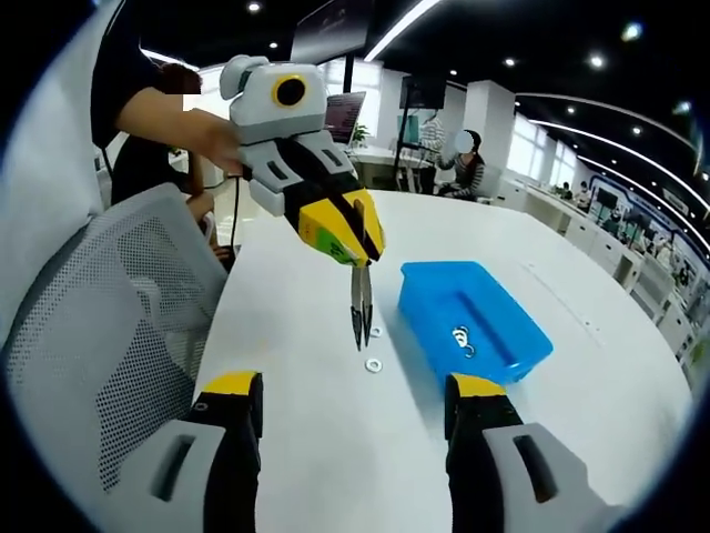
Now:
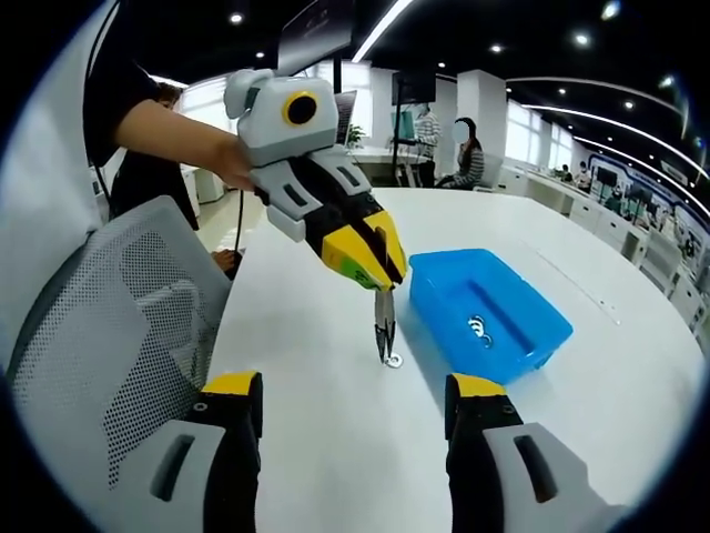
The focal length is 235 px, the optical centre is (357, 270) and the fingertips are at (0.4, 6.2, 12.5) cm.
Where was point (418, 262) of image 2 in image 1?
[410, 270]
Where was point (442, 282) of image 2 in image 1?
[431, 291]
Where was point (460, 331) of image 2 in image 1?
[445, 340]
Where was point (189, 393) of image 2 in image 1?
[180, 380]
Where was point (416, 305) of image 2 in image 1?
[404, 312]
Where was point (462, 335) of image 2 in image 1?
[445, 344]
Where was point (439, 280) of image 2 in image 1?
[429, 289]
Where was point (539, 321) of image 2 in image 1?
[522, 336]
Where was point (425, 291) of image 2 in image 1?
[414, 298]
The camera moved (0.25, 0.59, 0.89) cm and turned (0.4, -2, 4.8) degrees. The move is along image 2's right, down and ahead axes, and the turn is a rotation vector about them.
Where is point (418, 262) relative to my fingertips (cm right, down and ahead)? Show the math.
Match in image 1: (410, 270)
Lens distortion: small
With the camera's turn undone = (410, 270) rotated by (-0.4, 2, -4.8) degrees = (419, 267)
Shift in y = 267 - 262 = 5 px, too small to triangulate
Depth ≈ 26.0 cm
Right of the camera ≈ 7.0 cm
Down from the camera ≈ -0.9 cm
Offset = (right, down, depth) - fingertips = (7.0, -0.9, 26.0) - (0.4, 6.2, 12.5) = (6.6, -7.1, 13.5) cm
Would the fingertips close on that exact spot? no
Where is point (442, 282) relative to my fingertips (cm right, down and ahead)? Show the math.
Match in image 1: (431, 291)
Lens distortion: small
With the camera's turn undone = (431, 291) rotated by (-0.4, 2, -4.8) degrees = (442, 286)
Shift in y = 286 - 282 = 4 px, too small to triangulate
Depth ≈ 28.4 cm
Right of the camera ≈ 10.8 cm
Down from the camera ≈ 1.6 cm
Offset = (right, down, depth) - fingertips = (10.8, 1.6, 28.4) - (0.4, 6.2, 12.5) = (10.4, -4.6, 15.9) cm
Would the fingertips close on that exact spot? no
